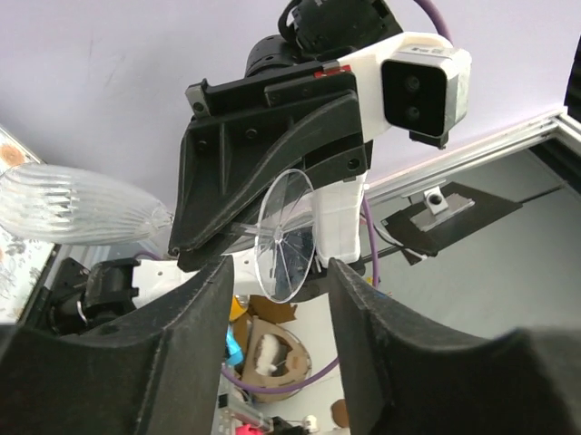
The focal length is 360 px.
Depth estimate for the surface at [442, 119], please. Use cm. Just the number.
19.2

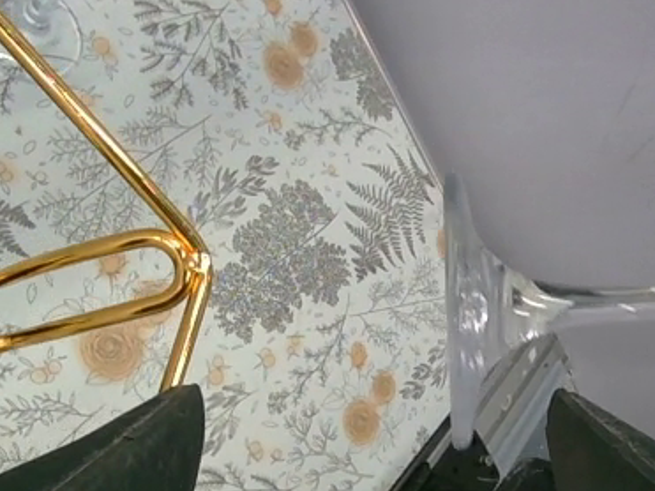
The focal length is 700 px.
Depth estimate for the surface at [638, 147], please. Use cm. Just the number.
59.9

